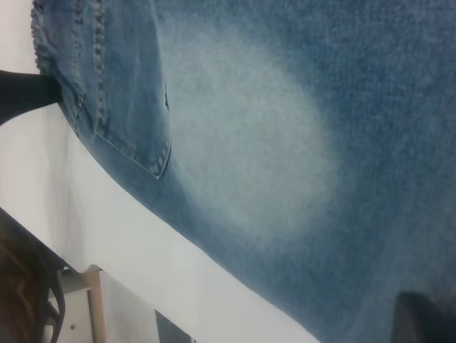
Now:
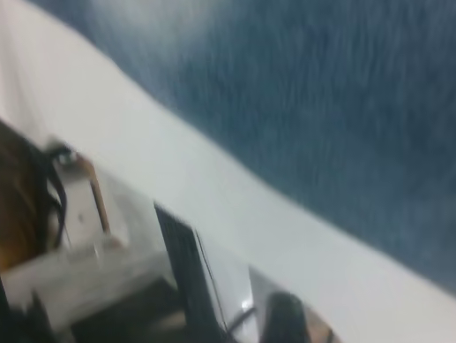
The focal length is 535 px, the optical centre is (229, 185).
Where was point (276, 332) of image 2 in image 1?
on the gripper
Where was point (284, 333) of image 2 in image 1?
on the gripper
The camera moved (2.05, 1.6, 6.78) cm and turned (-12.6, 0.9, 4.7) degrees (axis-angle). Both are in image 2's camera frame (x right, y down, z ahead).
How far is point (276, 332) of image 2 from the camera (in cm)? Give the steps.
In image 1: it moves with the camera, so can't triangulate
Depth by eye: about 10.3 cm
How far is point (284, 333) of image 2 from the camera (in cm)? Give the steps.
In image 1: it moves with the camera, so can't triangulate
Depth by eye: about 10.3 cm
